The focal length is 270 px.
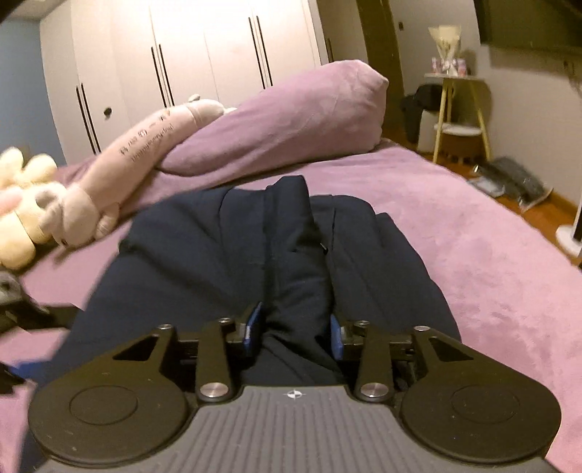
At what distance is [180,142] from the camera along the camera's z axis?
25.79 inches

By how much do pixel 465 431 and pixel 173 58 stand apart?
2374 millimetres

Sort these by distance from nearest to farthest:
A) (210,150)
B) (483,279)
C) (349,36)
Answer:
(483,279) → (210,150) → (349,36)

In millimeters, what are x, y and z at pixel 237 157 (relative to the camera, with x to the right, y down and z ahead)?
(-131, -207, 594)

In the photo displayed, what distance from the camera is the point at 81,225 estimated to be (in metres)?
0.540

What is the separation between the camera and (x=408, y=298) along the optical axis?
148mm

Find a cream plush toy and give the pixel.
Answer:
(18, 203)

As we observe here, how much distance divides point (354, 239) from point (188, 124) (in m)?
0.674

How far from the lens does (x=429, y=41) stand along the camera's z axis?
5.659ft

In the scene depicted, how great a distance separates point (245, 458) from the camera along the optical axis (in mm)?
37

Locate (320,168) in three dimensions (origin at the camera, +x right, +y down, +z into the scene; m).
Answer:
(0.056, -0.170, 0.570)

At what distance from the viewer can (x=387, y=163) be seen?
21.13 inches

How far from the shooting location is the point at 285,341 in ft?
0.403

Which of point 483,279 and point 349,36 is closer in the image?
point 483,279

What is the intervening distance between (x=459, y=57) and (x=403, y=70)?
119.7 centimetres

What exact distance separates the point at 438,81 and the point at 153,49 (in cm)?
233.8

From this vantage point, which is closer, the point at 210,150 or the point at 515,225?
the point at 515,225

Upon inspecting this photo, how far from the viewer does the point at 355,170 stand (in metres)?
0.526

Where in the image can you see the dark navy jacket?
(276,254)

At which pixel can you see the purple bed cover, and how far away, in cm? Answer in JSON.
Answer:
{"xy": [490, 273], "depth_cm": 22.0}
